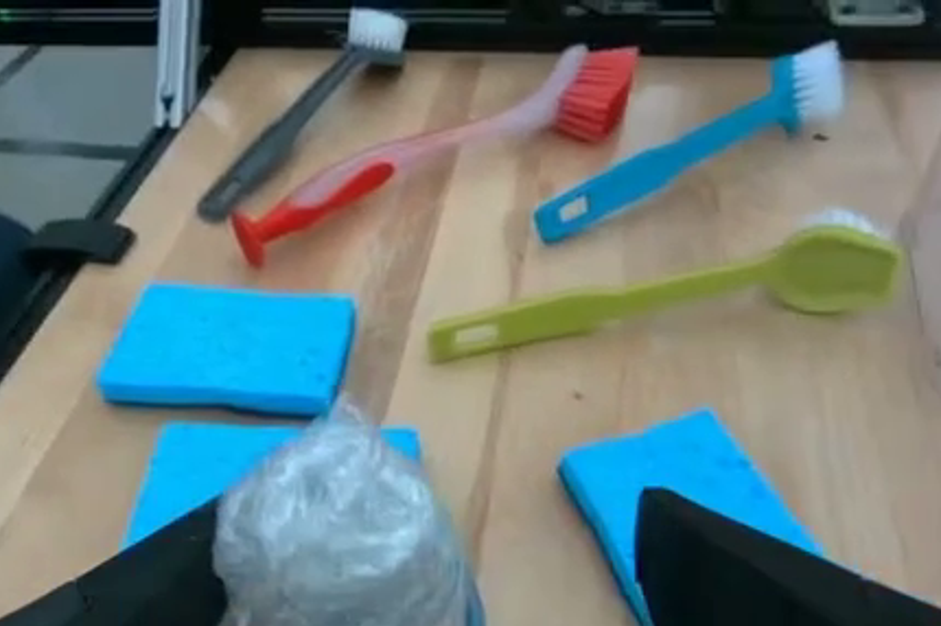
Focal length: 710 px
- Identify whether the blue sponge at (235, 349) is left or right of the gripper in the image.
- Left for the blue sponge at (235, 349).
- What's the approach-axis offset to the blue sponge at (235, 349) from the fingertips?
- The blue sponge at (235, 349): 202 millimetres.
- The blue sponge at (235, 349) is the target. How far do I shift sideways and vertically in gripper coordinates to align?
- It's 69 millimetres to the left and 34 millimetres down.
